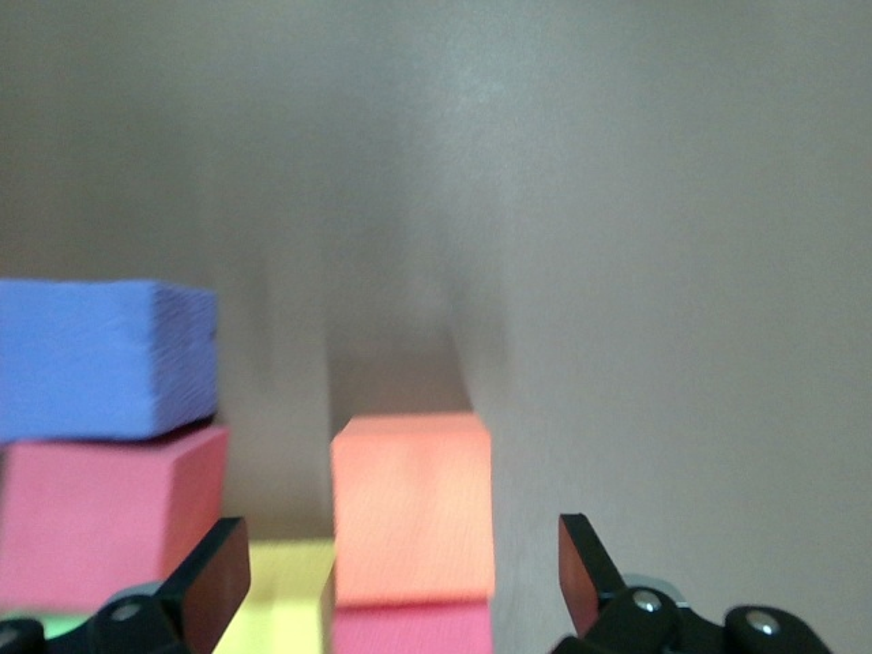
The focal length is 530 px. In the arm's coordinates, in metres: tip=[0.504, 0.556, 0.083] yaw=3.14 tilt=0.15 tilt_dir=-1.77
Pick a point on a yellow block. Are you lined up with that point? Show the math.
Yellow block: pixel (282, 616)
Going straight down, the gripper lands at: (406, 500)
Gap right in the image ≈ -0.045 m
Gap up in the image ≈ -0.042 m
Image right, in the arm's axes = (cos(yaw), sin(yaw)) = (cos(3.14), sin(3.14)) = (-1.000, 0.002)
Image up, in the arm's axes = (-sin(yaw), cos(yaw)) = (-0.002, -1.000)
Move = gap right × image right + gap up × image up = -0.045 × (-1.000, 0.002) + (-0.042) × (-0.002, -1.000) = (0.045, 0.042) m
Target = tip + move = (0.504, 0.556) + (0.045, 0.042) = (0.549, 0.598) m
Distance to move = √(0.045² + 0.042²) = 0.062 m
Lined up (within 0.02 m)? 0.062 ≥ 0.02, so no
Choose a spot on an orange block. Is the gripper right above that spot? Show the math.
Orange block: pixel (410, 473)
Going straight down, the gripper lands at: (406, 500)
Gap right in the image ≈ 0.002 m
Gap up in the image ≈ 0.010 m
Image right, in the arm's axes = (cos(yaw), sin(yaw)) = (cos(3.14), sin(3.14)) = (-1.000, 0.002)
Image up, in the arm's axes = (-sin(yaw), cos(yaw)) = (-0.002, -1.000)
Move = gap right × image right + gap up × image up = 0.002 × (-1.000, 0.002) + 0.010 × (-0.002, -1.000) = (-0.002, -0.010) m
Target = tip + move = (0.504, 0.556) + (-0.002, -0.010) = (0.502, 0.546) m
Distance to move = √((-0.002)² + (-0.010)²) = 0.010 m
Lined up (within 0.02 m)? 0.010 < 0.02, so yes
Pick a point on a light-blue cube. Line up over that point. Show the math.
Light-blue cube: pixel (106, 360)
Going straight down, the gripper lands at: (406, 500)
Gap right in the image ≈ -0.110 m
Gap up in the image ≈ 0.051 m
Image right, in the arm's axes = (cos(yaw), sin(yaw)) = (cos(3.14), sin(3.14)) = (-1.000, 0.002)
Image up, in the arm's axes = (-sin(yaw), cos(yaw)) = (-0.002, -1.000)
Move = gap right × image right + gap up × image up = -0.110 × (-1.000, 0.002) + 0.051 × (-0.002, -1.000) = (0.110, -0.051) m
Target = tip + move = (0.504, 0.556) + (0.110, -0.051) = (0.614, 0.505) m
Distance to move = √(0.110² + (-0.051)²) = 0.121 m
Lined up already (within 0.02 m)? 0.121 ≥ 0.02, so no
